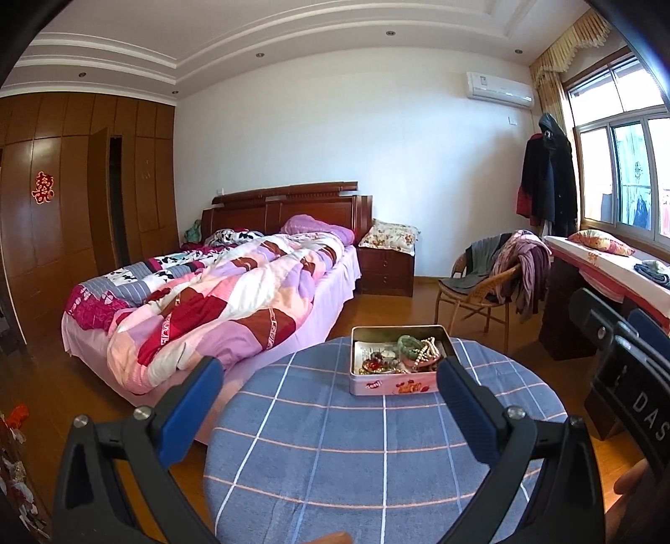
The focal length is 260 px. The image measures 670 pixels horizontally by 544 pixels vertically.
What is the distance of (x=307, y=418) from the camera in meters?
0.36

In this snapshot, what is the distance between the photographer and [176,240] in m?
3.25

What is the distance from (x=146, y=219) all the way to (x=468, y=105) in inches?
159.08

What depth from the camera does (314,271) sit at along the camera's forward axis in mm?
1375

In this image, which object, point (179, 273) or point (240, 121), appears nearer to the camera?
point (179, 273)

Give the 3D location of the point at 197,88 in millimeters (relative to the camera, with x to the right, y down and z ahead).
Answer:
(-1797, -2742, 2430)

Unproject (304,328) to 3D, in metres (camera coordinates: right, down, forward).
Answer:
(-0.097, 0.188, 1.087)

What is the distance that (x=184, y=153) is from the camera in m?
2.89

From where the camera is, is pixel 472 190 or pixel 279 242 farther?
pixel 472 190

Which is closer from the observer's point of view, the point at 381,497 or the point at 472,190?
the point at 381,497

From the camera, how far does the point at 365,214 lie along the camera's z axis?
92.33 inches

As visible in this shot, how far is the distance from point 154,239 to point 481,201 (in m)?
3.94

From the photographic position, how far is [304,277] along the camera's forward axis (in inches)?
46.18

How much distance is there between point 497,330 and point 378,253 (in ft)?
3.98

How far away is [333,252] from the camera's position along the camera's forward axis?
1.80 m

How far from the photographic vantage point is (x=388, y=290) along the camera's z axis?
2.34 m

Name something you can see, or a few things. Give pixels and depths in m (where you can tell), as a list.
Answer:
- blue checked cloth (335, 451): 0.300 m
- pink metal tin (393, 386): 0.398 m
- pearl strand (429, 349)
- patchwork quilt (209, 301): 0.943 m
- green bangle (408, 342)
- covered desk (606, 268)

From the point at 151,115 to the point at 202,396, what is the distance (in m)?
4.03
